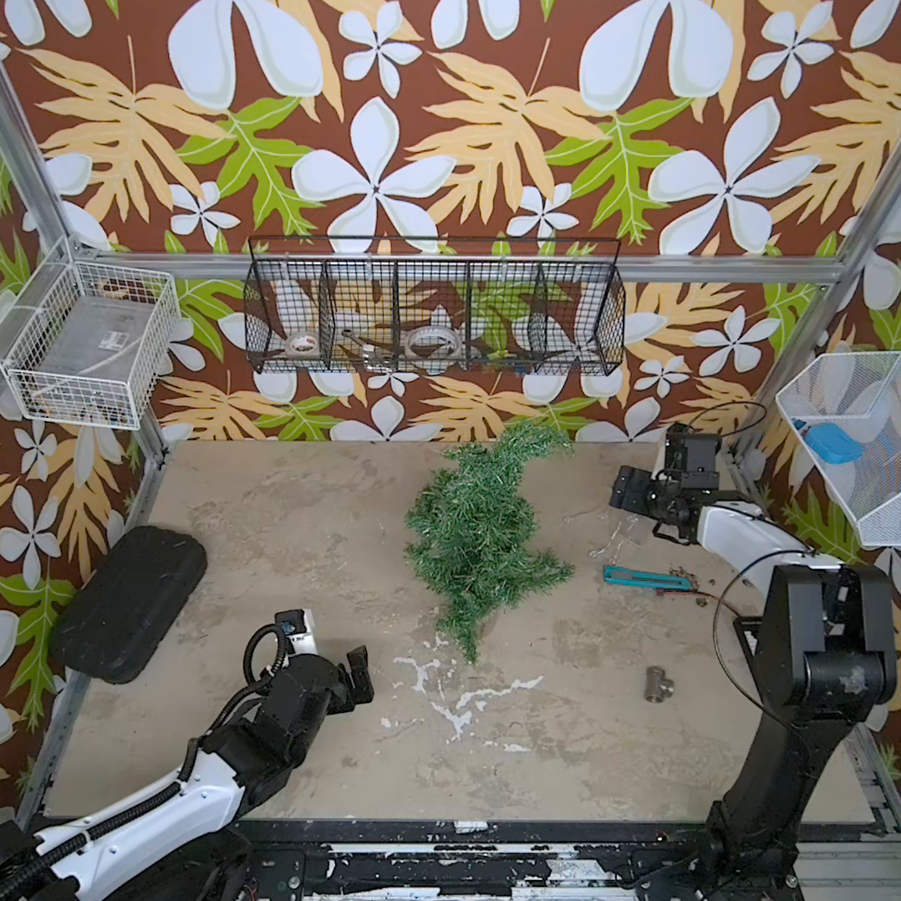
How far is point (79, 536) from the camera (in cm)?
100.5
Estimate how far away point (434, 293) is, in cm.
97.8
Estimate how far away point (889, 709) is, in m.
0.884
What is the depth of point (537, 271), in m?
0.936
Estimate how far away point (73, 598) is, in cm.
94.8
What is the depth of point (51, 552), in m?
0.925
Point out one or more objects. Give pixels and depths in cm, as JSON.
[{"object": "small green christmas tree", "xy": [474, 524], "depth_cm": 70.1}, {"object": "small metal pipe fitting", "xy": [658, 686], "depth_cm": 90.1}, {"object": "black base rail", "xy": [675, 867], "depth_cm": 76.5}, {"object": "blue object in basket", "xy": [830, 440], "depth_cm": 87.7}, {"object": "teal battery connector tool", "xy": [628, 577], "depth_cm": 103.2}, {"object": "black wire basket", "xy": [328, 306], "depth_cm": 98.4}]
